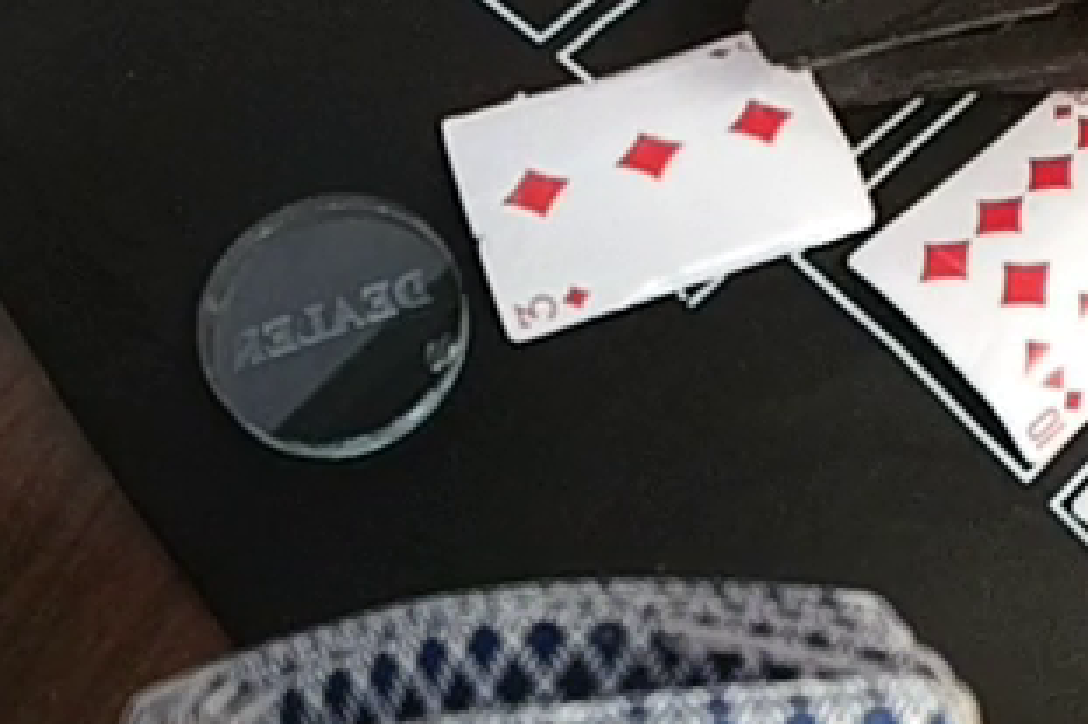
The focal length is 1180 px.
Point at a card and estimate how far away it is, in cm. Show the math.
Pixel: (645, 183)
Opposite edges: (476, 234), (832, 119)
Apparent span = sqrt((832 - 476)^2 + (234 - 119)^2) = 374 px
Real span: about 8.5 cm
Depth = focal length * real span / apparent span = 1180 * 8.5 / 374 = 26.8 cm
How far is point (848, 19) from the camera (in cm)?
21.3
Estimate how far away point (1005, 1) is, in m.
0.195
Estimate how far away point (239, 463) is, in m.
0.252
